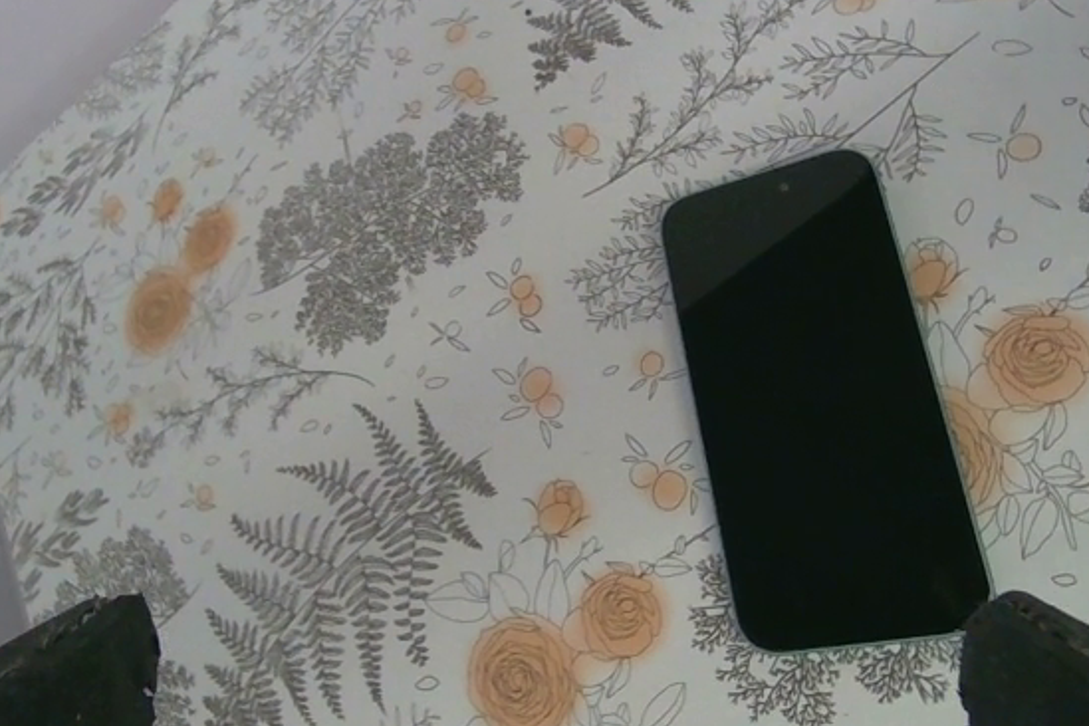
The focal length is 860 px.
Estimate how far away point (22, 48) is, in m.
0.433
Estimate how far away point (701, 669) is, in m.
0.261
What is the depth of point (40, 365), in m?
0.419
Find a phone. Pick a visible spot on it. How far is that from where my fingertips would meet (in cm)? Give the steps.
Where the fingertips would meet: pixel (555, 643), depth ≈ 9.5 cm
Phone: pixel (853, 558), depth ≈ 24.3 cm
Forward = object depth - fingertip depth = 24.3 - 9.5 = 14.8 cm
Right of the fingertips ≈ 8.8 cm
Down from the fingertips ≈ 3.0 cm
Straight-line distance = √(forward² + right² + down²) = √(14.8² + 8.8² + 3.0²) = 17.5 cm
